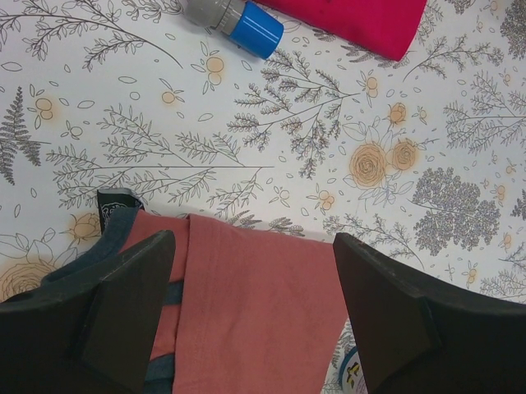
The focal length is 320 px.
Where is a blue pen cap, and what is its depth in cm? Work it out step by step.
Pixel: (258, 32)
Edge pixels: (239, 20), (278, 44)
Size in the image = sqrt((278 - 239)**2 + (44 - 20)**2) = 46 px
Physical size ~ 3.0 cm
Depth = focal length * physical size / size in the image = 320 * 3.0 / 46 = 20.9 cm
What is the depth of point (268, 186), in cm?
26.2
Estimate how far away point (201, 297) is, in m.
0.230
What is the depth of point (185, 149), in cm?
23.7
